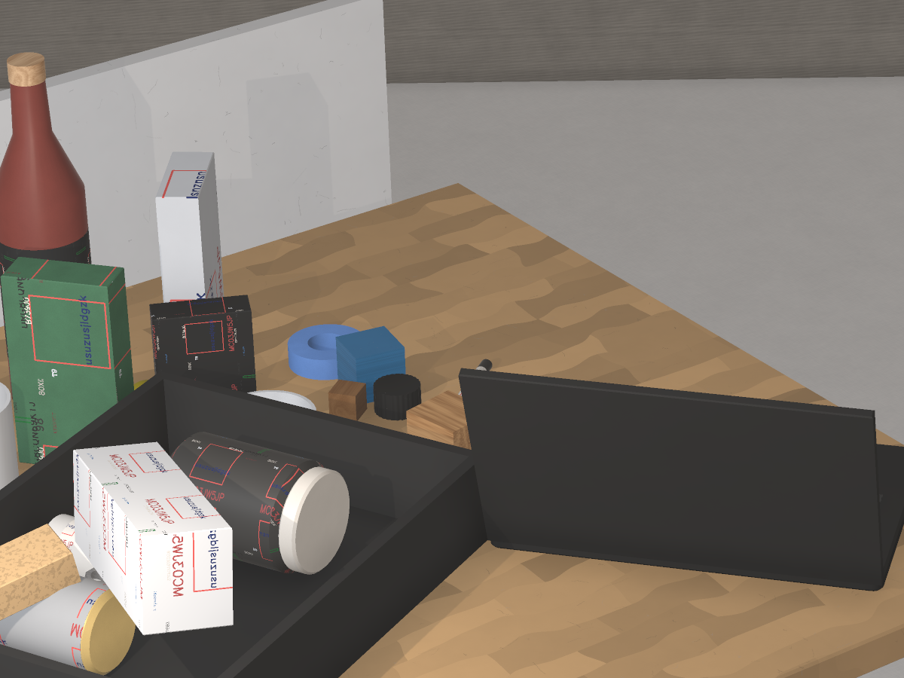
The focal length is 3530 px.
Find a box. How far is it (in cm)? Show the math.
Location: (206, 340)
Endpoints: (152, 351), (253, 343)
Apparent size = √((253 - 152)² + (351 - 343)²) = 101 px
Physical size ≈ 8.3 cm
Distance = focal length × physical size / apparent size = 3530 × 8.3 / 101 = 290.1 cm
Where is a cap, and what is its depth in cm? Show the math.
Location: (395, 395)
Endpoints: (374, 397), (420, 397)
Apparent size = 420 - 374 = 46 px
Physical size ≈ 3.8 cm
Distance = focal length × physical size / apparent size = 3530 × 3.8 / 46 = 291.6 cm
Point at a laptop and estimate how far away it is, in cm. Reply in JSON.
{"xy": [685, 479], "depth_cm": 259.1}
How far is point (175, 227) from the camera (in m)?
2.901
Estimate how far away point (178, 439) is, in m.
2.831
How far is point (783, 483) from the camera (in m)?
2.567
